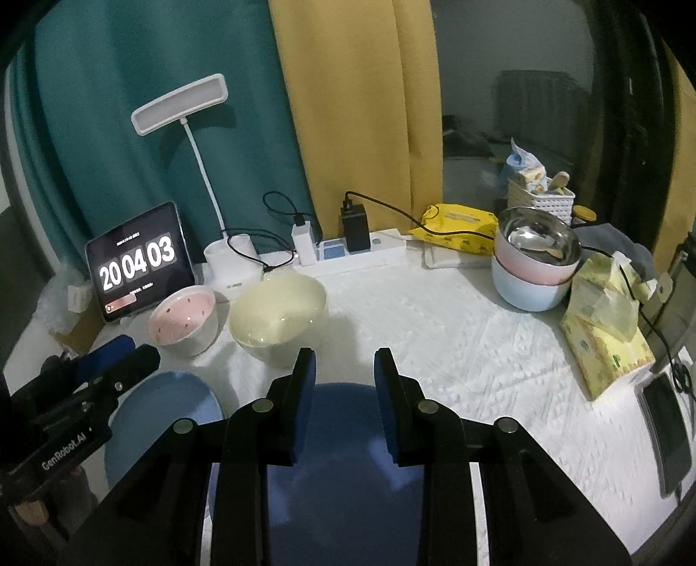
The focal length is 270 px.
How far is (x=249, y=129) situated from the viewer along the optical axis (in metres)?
0.36

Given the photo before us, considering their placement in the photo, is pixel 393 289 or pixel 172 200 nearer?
pixel 393 289

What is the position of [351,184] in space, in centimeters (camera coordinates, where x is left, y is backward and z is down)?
(-1.1, -40.6, -15.8)

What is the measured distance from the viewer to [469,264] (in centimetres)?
38.0

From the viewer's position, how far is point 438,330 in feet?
1.01

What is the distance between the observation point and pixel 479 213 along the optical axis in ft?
1.27

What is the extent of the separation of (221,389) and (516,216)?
434 mm

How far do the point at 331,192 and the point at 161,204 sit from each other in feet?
1.08

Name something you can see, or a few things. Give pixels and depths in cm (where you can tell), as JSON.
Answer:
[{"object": "darker blue plate", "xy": [344, 462], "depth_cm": 19.6}, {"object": "cream bowl", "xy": [279, 315], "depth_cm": 35.6}, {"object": "light blue plate", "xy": [163, 418], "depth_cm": 24.0}, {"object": "yellow tissue pack", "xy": [602, 334]}]

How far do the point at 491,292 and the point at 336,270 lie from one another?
24.2 cm

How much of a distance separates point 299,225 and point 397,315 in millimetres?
202

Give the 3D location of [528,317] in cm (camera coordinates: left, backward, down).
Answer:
(-23.9, -28.7, 4.3)

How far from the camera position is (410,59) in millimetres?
261

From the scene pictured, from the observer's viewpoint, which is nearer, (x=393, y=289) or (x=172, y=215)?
(x=393, y=289)

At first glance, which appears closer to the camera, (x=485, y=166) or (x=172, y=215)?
(x=172, y=215)

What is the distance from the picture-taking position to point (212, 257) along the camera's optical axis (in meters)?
0.42

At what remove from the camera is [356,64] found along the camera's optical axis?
10.50 inches

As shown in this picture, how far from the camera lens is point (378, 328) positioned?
33.0 centimetres
